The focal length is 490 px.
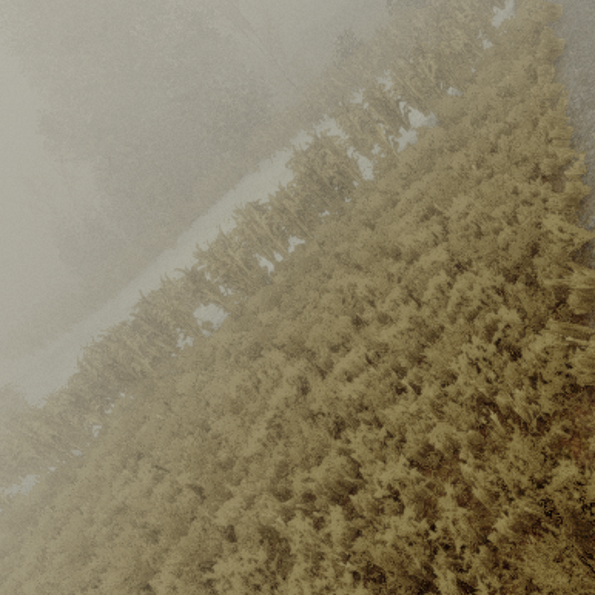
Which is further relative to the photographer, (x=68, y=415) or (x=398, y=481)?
(x=68, y=415)

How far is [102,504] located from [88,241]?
32602mm

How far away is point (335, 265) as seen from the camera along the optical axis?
11.8m

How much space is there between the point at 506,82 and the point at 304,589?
1150cm

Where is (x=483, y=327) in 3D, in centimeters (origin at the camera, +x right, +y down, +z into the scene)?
(260, 40, 674)

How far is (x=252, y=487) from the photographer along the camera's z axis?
27.3 ft

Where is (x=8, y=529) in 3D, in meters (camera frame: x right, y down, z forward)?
(-7.34, 5.81, 14.83)

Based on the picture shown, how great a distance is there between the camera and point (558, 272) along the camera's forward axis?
626 cm

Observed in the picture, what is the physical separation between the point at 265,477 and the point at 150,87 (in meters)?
35.0

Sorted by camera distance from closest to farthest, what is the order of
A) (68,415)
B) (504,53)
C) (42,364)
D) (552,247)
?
1. (552,247)
2. (504,53)
3. (68,415)
4. (42,364)

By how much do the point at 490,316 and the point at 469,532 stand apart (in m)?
2.71

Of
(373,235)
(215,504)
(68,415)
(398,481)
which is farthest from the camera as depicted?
(68,415)

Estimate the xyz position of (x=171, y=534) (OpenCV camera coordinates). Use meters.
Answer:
(-1.98, 3.78, 9.10)

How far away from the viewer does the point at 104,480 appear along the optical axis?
13.2 meters

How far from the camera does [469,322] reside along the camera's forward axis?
7.30m

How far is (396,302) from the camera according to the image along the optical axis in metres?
8.68

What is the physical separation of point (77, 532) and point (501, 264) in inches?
415

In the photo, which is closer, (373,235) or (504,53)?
(373,235)

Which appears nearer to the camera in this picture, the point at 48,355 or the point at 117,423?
the point at 117,423

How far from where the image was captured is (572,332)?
5.60 m

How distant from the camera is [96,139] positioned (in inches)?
1242

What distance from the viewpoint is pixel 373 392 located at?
7.19 m

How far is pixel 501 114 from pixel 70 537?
13332 mm
